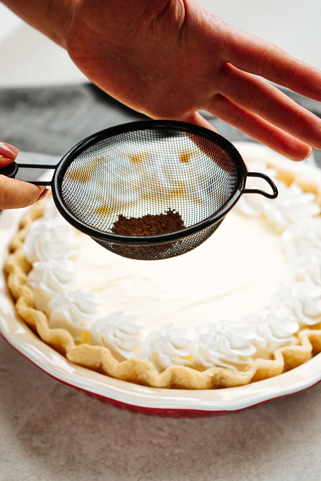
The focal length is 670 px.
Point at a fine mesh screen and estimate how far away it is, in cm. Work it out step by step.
Position in the image: (149, 185)
Opposite edges: (61, 190), (236, 179)
Size in the image = sqrt((236 - 61)^2 + (190 - 179)^2) = 175 px
Real size ≈ 11.1 cm
Depth = focal length * real size / size in the image = 670 * 11.1 / 175 = 42.5 cm
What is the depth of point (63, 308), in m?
0.405
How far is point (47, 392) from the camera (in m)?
0.407
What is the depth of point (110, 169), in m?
0.434
